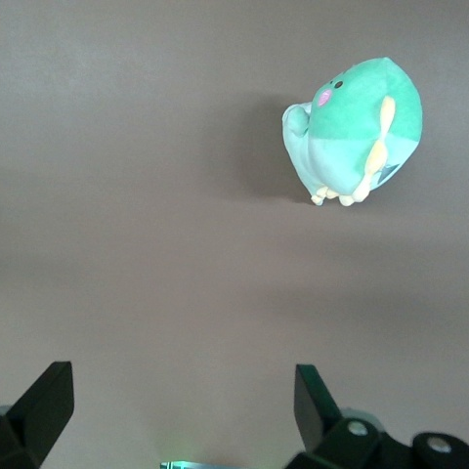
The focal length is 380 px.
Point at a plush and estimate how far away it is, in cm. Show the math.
Location: (352, 137)
Opposite edges: (325, 84), (387, 179)
Apparent size = √((387 - 325)² + (179 - 84)²) = 113 px
True size ≈ 10.9 cm
Distance = focal length × true size / apparent size = 380 × 10.9 / 113 = 36.7 cm
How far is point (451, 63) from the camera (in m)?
0.48
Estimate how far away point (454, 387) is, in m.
0.59
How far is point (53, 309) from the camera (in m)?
0.58
